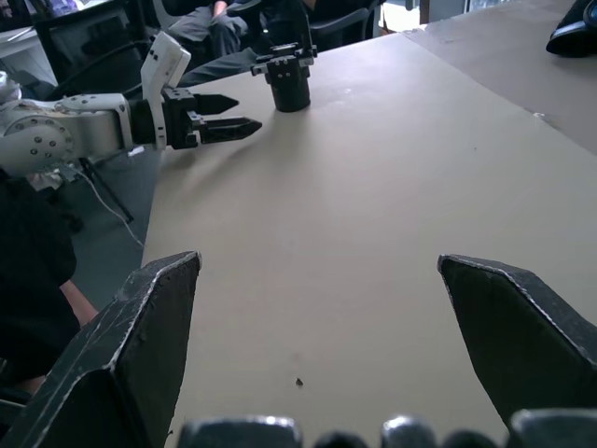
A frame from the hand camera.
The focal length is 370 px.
| which farther point (354, 24) vs point (229, 219) | point (354, 24) |
| farther from camera (point (459, 263) vs point (154, 146)) | point (154, 146) |
| point (518, 330) observed depth | 7.0 cm |
| point (176, 133) camera distance | 41.0 cm |
| estimated depth of point (453, 156) | 33.6 cm |
